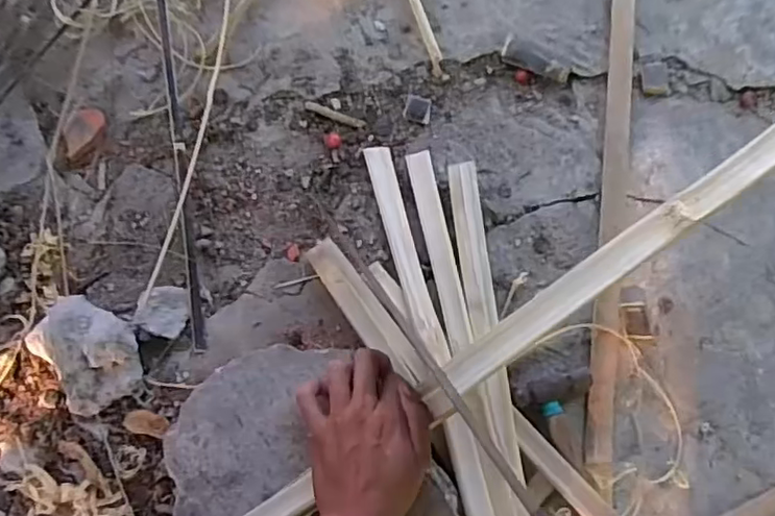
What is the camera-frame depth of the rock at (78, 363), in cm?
60.0
